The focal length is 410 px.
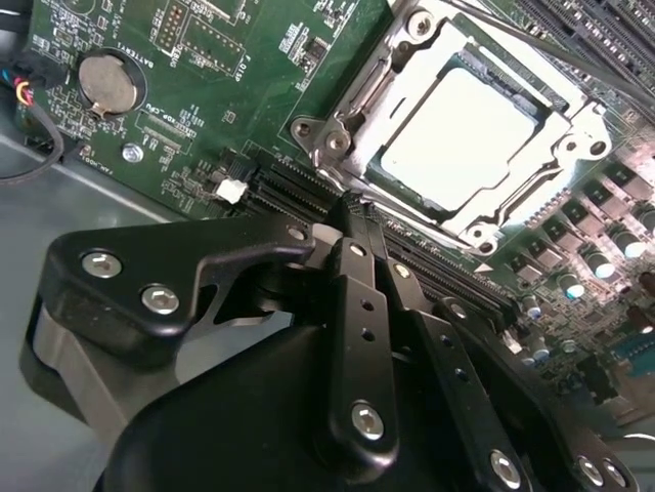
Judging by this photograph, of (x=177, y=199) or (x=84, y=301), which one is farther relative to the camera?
(x=177, y=199)

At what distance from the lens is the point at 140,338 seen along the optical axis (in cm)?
6.6

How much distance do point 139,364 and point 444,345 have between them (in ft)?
0.208

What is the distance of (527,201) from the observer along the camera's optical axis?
0.156m

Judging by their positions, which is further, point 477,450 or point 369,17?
point 369,17

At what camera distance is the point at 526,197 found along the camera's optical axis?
0.512ft

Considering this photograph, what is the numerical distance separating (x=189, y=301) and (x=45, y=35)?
4.95 inches

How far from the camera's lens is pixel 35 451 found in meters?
0.246

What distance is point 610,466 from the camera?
80 millimetres

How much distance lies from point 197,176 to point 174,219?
23 millimetres

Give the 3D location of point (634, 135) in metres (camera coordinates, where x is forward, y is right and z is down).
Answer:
(0.145, 0.111, -0.039)

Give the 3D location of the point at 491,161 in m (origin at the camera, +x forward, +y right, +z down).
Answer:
(0.147, 0.060, -0.030)

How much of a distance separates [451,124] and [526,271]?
7.8 centimetres

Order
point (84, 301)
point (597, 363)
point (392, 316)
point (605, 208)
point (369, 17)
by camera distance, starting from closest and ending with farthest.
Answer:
point (84, 301) → point (392, 316) → point (369, 17) → point (605, 208) → point (597, 363)

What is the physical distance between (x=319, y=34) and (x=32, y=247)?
117mm

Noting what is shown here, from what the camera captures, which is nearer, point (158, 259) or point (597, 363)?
point (158, 259)

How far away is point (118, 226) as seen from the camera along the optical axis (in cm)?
15.8

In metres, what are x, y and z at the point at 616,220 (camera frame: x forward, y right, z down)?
(0.166, 0.120, -0.010)

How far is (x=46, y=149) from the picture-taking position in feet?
0.503

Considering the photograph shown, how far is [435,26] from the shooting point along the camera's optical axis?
0.407 ft

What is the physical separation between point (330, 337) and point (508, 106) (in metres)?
0.102

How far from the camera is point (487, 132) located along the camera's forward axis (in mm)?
140

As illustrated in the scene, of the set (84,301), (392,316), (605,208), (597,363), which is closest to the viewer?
(84,301)
